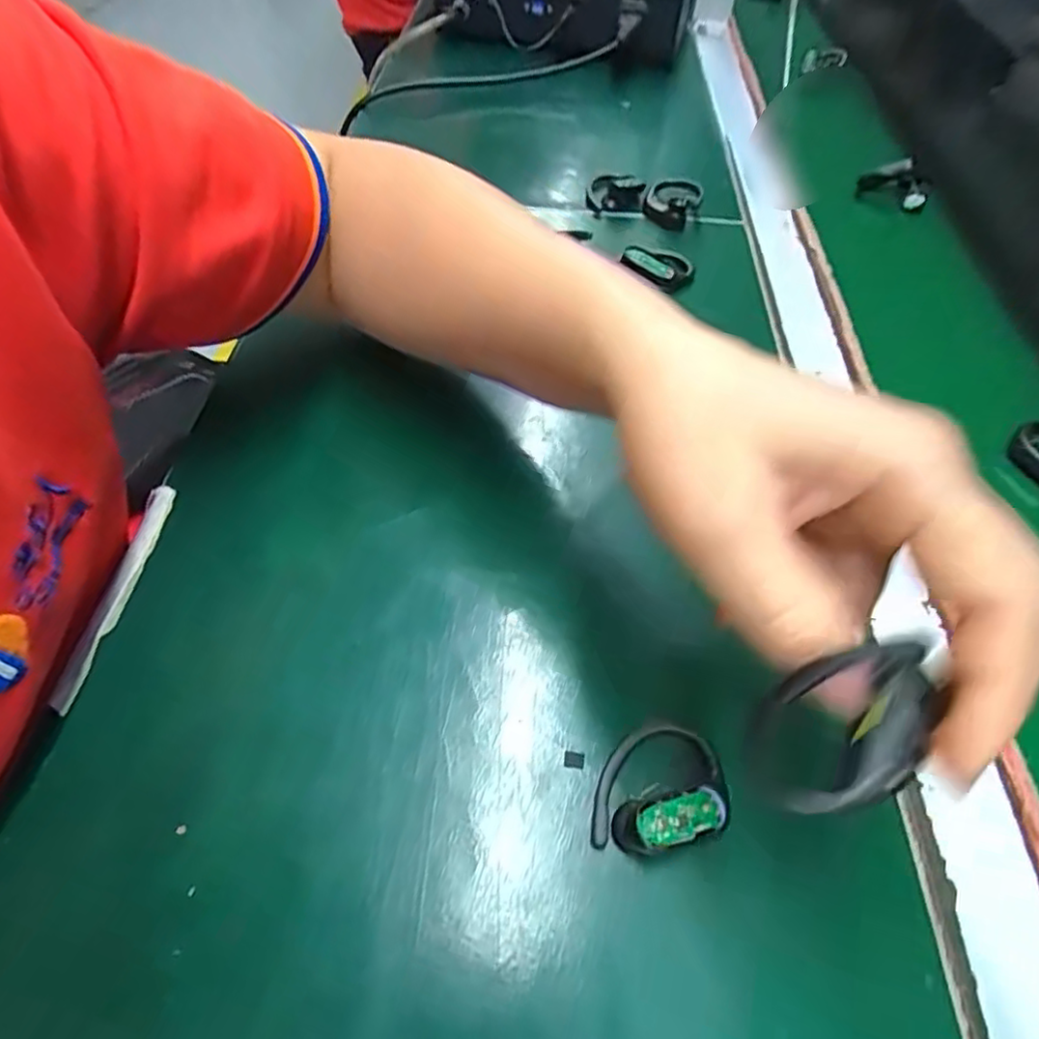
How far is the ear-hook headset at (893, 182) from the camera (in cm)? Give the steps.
Edge pixels: (855, 186), (928, 186)
Physical size ≈ 5.5 cm
Apparent size = 928 - 855 = 73 px
Focal length ≈ 640 px
Distance = focal length × physical size / apparent size = 640 × 5.5 / 73 = 48.2 cm
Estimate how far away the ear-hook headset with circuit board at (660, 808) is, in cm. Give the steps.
Edge pixels: (593, 795), (729, 795)
Physical size ≈ 4.5 cm
Apparent size = 729 - 593 = 136 px
Distance = focal length × physical size / apparent size = 640 × 4.5 / 136 = 21.2 cm
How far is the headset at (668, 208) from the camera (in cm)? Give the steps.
Edge pixels: (641, 205), (700, 205)
Physical size ≈ 4.0 cm
Apparent size = 700 - 641 = 59 px
Distance = focal length × physical size / apparent size = 640 × 4.0 / 59 = 43.4 cm
